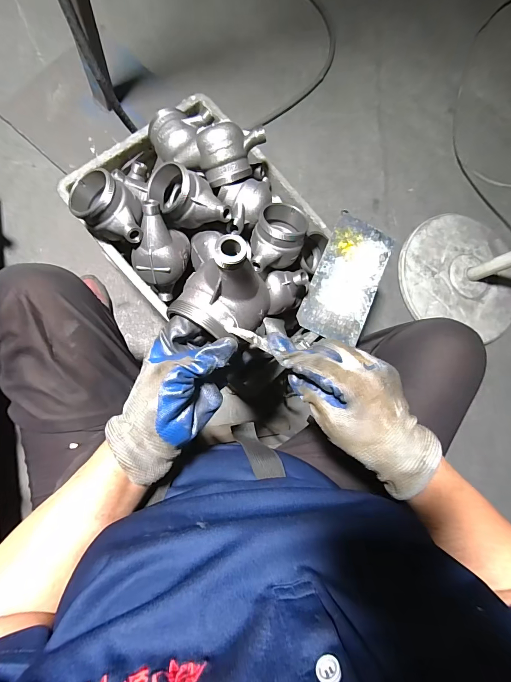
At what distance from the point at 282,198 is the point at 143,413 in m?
0.507

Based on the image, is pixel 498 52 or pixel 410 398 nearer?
pixel 410 398

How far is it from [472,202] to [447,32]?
53.6 cm

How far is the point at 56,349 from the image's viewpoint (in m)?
0.331

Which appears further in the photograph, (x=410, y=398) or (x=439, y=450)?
(x=410, y=398)

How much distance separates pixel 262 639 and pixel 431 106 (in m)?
1.344

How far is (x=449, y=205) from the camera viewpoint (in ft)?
3.295

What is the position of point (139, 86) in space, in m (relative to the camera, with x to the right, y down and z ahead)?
(-0.294, -0.641, 0.828)

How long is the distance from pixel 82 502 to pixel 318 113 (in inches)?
42.81

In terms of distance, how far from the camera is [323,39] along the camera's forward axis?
0.965 metres

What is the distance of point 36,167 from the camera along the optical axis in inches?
30.34

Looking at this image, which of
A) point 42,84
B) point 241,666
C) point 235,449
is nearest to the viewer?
point 241,666

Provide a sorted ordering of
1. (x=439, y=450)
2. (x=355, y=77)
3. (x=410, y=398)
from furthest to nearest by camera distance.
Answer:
(x=355, y=77) → (x=410, y=398) → (x=439, y=450)

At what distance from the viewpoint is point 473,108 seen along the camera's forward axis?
1.014 meters

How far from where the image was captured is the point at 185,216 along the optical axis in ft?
1.667

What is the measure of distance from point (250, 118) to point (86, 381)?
0.867m

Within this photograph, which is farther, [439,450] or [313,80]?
[313,80]

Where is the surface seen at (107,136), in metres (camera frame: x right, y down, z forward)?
(-0.361, -0.496, 0.798)

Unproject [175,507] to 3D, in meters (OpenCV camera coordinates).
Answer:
(-0.059, 0.122, 0.241)

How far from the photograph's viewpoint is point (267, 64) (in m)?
0.941

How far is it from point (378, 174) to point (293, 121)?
0.288 metres

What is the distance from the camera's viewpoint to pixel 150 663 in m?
0.156

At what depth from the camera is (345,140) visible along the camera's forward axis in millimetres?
954
